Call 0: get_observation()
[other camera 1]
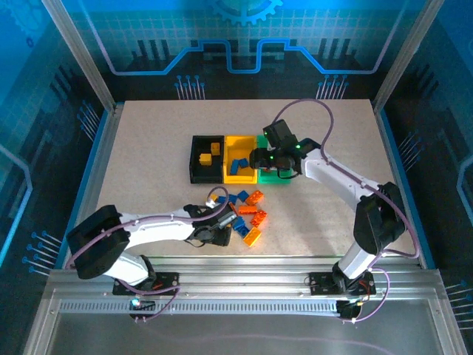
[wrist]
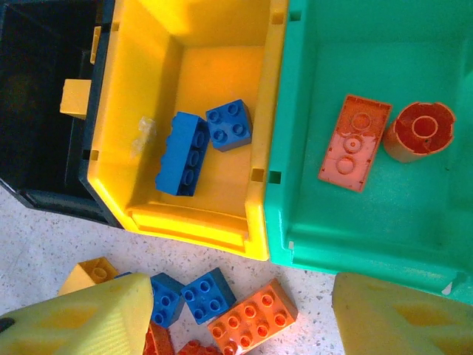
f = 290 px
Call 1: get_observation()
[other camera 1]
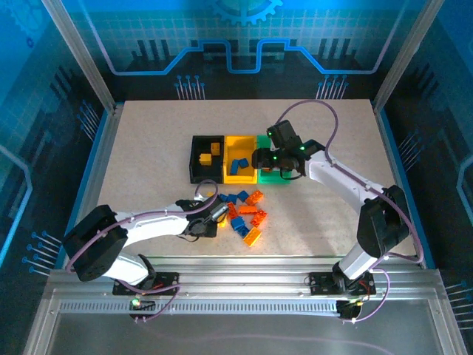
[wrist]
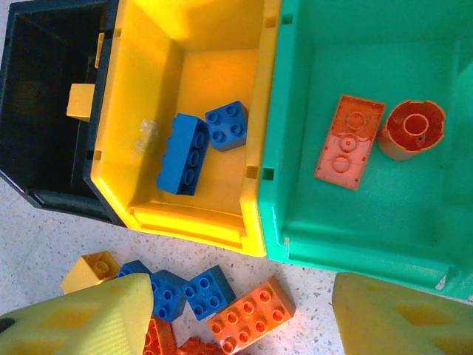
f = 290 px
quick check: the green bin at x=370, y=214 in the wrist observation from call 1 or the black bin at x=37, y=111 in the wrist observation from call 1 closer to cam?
green bin
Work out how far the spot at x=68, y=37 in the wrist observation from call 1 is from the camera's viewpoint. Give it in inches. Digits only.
11.0
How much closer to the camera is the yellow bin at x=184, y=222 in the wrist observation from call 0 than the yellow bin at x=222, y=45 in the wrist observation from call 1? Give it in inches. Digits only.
1.7
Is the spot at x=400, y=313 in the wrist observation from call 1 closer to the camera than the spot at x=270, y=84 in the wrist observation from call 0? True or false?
True
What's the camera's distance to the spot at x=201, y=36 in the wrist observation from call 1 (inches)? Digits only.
9.6
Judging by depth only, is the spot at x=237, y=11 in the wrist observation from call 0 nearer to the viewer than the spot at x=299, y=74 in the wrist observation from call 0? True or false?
False
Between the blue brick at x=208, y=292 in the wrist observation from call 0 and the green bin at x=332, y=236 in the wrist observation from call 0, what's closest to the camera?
green bin
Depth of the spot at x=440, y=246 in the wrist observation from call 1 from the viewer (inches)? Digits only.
7.2
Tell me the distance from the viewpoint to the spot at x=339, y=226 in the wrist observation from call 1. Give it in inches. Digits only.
8.5
